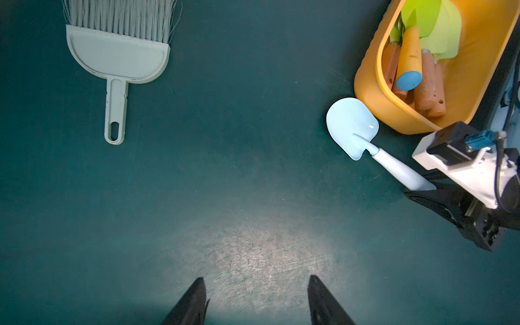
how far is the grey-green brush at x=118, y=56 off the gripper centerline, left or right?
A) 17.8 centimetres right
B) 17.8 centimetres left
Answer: B
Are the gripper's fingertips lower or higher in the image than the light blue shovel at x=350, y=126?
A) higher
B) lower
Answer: B
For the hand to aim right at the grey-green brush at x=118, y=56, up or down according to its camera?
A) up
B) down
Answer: A
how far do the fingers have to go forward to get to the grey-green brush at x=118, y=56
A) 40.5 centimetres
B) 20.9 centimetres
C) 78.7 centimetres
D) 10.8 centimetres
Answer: B
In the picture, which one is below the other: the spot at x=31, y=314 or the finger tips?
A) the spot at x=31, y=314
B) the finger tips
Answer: A
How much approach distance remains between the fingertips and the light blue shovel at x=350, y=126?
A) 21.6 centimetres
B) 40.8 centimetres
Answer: A
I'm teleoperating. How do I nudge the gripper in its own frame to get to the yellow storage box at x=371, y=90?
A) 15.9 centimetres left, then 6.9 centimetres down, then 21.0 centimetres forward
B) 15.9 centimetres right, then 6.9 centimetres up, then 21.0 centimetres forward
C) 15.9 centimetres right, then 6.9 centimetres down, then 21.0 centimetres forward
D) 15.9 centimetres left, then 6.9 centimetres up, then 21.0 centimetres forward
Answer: B
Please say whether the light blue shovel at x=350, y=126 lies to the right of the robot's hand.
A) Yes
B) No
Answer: A
